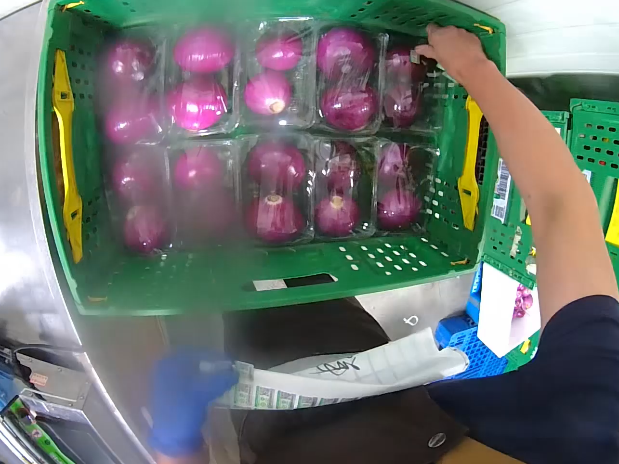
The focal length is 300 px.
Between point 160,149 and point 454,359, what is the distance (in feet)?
1.569

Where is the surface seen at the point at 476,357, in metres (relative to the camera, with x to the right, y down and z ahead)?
(1.077, 0.859, 1.621)

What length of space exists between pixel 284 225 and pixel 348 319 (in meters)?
0.221

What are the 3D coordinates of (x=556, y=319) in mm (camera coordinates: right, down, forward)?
(187, 73, 163)

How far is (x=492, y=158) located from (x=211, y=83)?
0.421 m

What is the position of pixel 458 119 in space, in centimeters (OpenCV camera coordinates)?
(24.7, -18.6, 42.5)

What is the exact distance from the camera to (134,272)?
0.407m

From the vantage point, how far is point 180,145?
40.8 centimetres

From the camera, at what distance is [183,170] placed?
0.424 metres

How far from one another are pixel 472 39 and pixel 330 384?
47.3 cm

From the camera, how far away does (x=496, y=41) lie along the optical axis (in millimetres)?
294

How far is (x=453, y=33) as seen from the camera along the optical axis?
12.31 inches

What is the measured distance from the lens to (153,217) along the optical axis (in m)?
0.423

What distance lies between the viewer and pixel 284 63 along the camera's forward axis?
380 millimetres

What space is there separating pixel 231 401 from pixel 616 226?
2.121 ft

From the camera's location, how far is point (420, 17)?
0.343 meters

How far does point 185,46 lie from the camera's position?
32.6 centimetres

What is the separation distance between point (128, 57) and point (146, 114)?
93 millimetres
